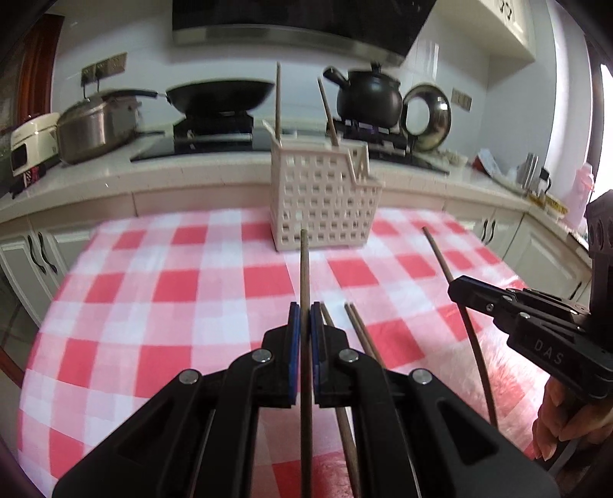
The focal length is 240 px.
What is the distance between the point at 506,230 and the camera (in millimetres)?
732

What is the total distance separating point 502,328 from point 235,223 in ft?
1.264

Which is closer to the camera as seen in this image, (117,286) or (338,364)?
(338,364)

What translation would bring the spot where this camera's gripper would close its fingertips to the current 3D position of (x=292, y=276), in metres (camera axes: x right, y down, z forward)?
(-0.016, -0.005, 0.164)

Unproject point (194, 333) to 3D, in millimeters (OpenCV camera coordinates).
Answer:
(-109, 80, 206)

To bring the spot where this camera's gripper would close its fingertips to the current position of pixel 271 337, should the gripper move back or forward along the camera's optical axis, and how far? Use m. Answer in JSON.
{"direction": "back", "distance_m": 0.035}

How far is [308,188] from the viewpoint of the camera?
0.926ft

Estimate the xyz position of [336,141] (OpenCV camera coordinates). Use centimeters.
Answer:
(4.6, -16.5, 32.5)

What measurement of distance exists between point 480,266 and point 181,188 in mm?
572

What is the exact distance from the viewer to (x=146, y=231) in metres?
0.341

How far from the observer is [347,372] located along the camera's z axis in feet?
0.242

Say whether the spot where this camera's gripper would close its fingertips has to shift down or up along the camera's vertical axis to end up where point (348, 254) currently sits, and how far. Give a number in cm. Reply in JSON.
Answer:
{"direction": "up", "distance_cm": 3.2}

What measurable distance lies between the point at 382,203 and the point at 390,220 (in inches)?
2.30

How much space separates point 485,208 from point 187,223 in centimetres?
84.0

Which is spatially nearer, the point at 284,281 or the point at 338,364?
the point at 338,364

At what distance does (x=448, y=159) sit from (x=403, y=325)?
0.941m

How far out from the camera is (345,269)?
1.038 ft

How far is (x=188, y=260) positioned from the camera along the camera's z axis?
29.3 cm

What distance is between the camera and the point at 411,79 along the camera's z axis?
2.707 ft

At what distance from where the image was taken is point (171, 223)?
0.367m

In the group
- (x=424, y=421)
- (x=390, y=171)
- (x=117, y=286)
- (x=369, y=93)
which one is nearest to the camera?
(x=424, y=421)

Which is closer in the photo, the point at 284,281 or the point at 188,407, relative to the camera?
the point at 188,407

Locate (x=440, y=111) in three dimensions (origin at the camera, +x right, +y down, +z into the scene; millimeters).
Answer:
(507, -530, 666)

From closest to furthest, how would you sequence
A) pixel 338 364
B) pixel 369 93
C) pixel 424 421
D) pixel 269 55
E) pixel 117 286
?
pixel 424 421, pixel 338 364, pixel 117 286, pixel 369 93, pixel 269 55

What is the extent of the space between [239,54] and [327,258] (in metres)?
0.879

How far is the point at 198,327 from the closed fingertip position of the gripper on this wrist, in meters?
0.141

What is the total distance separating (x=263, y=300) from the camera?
10.05 inches
